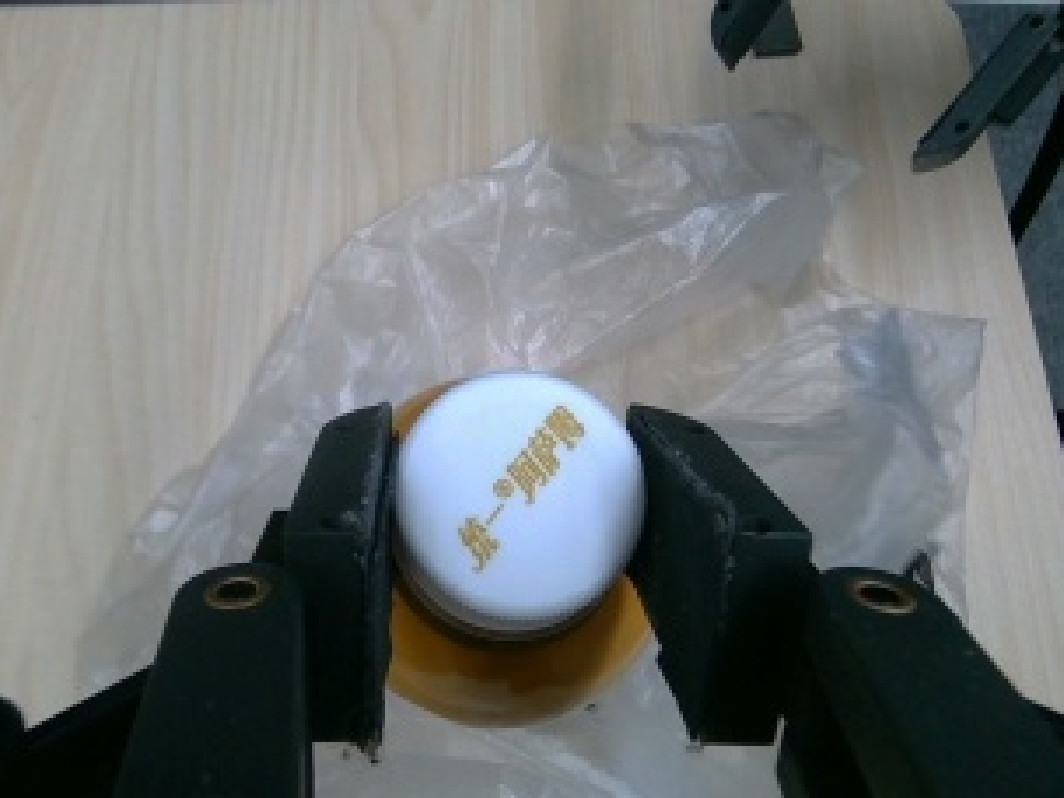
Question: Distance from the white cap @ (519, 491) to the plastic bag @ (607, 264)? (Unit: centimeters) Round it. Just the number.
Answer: 21

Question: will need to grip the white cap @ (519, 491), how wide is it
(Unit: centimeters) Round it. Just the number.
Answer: 3

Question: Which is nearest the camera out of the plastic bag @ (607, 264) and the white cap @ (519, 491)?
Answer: white cap

